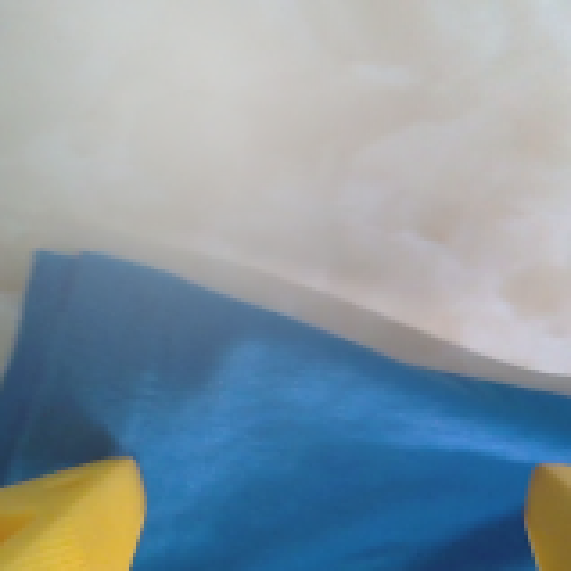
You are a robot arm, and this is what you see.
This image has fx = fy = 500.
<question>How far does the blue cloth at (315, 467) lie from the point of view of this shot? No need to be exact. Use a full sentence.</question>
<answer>In this image, the depth of the blue cloth at (315, 467) is roughly 12 cm.</answer>
